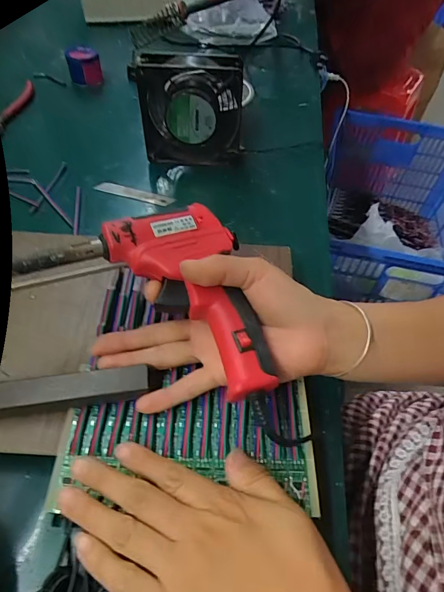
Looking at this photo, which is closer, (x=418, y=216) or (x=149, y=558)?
(x=149, y=558)

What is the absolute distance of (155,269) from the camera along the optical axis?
0.27m

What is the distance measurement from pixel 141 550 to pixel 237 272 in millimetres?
168

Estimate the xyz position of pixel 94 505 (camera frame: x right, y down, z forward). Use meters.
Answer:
(-0.073, 0.120, 0.224)

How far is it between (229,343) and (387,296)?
0.82 metres

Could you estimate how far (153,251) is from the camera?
270 millimetres

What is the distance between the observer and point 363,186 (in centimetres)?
136.7

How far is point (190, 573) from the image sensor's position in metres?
0.19

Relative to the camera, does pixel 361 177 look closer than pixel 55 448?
No

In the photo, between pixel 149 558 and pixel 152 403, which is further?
pixel 152 403

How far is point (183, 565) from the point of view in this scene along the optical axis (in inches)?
7.70

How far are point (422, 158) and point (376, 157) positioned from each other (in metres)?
0.14

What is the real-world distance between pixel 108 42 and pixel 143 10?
111 millimetres

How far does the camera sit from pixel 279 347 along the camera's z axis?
0.26 meters

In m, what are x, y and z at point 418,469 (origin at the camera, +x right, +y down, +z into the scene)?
(0.158, 0.139, 0.314)

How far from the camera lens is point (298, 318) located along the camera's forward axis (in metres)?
0.27

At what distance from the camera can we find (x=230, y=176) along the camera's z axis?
0.50 meters

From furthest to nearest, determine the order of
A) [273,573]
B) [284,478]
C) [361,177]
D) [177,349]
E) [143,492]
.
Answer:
[361,177]
[177,349]
[284,478]
[143,492]
[273,573]

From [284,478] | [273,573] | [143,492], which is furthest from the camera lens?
[284,478]

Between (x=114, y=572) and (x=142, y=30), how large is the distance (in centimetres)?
71.8

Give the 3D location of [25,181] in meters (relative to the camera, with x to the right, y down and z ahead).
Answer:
(-0.243, -0.142, 0.483)

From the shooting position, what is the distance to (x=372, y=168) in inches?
52.33

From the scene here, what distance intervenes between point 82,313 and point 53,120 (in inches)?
15.84
